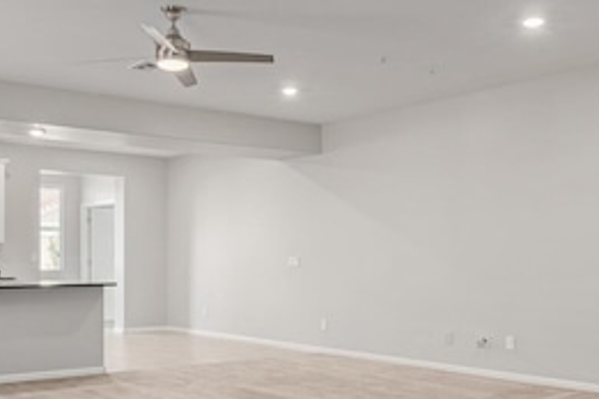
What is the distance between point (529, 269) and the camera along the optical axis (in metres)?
7.41

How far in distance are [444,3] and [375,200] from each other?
13.0 ft

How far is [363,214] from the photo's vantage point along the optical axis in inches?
361

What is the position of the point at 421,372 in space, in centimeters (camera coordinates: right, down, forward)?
(123, 178, 786)

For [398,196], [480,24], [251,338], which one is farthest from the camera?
[251,338]

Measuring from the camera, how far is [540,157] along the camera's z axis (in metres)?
7.39

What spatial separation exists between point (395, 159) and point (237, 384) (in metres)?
3.24

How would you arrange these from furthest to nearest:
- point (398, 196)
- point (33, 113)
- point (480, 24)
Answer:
point (398, 196) → point (33, 113) → point (480, 24)

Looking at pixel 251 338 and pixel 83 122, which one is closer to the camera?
pixel 83 122

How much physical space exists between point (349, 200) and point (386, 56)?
2996 millimetres

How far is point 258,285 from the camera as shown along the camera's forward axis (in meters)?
10.6

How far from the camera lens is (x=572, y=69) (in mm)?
7157

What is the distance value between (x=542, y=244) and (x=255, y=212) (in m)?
4.45

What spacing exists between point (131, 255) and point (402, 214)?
193 inches

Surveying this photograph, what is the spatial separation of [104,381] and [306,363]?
2.36 metres

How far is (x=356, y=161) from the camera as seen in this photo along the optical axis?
930 centimetres

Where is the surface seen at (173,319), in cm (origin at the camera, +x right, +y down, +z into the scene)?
(-200, 192, 1204)

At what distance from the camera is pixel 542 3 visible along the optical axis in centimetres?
531

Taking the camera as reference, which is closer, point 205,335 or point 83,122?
point 83,122

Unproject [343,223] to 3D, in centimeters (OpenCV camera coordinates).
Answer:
(51, 31, 941)

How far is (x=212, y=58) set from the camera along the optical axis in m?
5.27

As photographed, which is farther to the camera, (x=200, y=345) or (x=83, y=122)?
(x=200, y=345)

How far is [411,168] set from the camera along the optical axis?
28.3 feet
